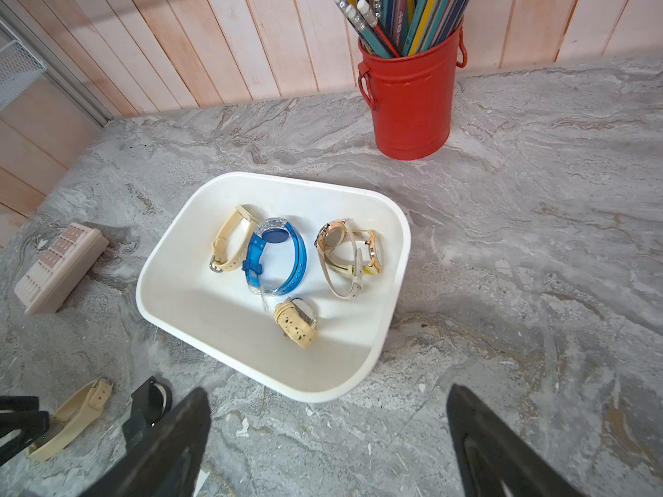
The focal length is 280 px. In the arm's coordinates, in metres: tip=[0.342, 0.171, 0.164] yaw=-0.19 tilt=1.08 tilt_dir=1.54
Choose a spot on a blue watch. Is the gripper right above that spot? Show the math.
Blue watch: at (277, 259)
Going straight down, the gripper lands at: (388, 428)
Error right in the image ~ -0.112 m
Error up in the image ~ 0.157 m
Image right, in the arm's axes = (cos(yaw), sin(yaw)) = (cos(-0.19), sin(-0.19)) = (0.982, -0.189)
Image up, in the arm's axes = (-sin(yaw), cos(yaw)) = (0.189, 0.982)
Move = error right * image right + error up * image up = -0.112 * (0.982, -0.189) + 0.157 * (0.189, 0.982) = (-0.080, 0.175) m
Goal = tip + move = (0.342, 0.171) + (-0.080, 0.175) = (0.262, 0.346) m
Distance to move = sqrt((-0.080)**2 + 0.175**2) = 0.192 m
Lined up (within 0.02 m)? 0.192 >= 0.02, so no
